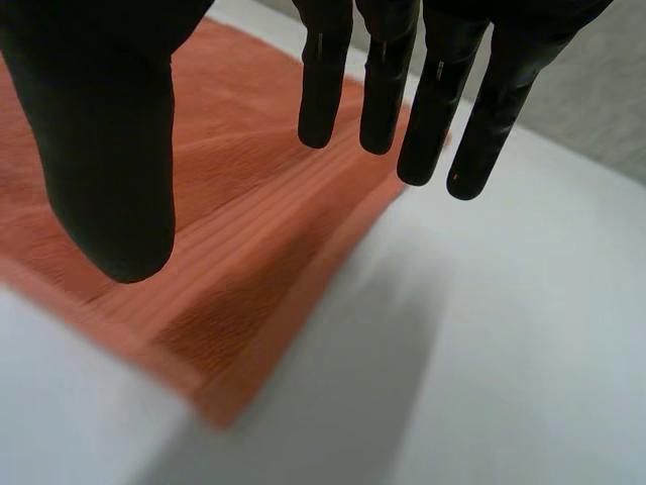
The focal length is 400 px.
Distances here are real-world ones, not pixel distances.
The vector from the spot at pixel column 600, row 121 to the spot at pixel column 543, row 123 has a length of 7 cm.
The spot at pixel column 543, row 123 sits 61 cm from the camera.
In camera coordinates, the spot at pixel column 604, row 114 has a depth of 57 cm.
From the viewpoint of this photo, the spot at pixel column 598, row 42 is 53 cm away.
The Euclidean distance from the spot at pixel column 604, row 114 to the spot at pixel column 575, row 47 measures 10 cm.
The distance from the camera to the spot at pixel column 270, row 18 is 67 cm.
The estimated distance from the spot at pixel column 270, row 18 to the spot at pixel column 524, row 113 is 44 cm.
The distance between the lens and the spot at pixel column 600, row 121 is 57 cm.
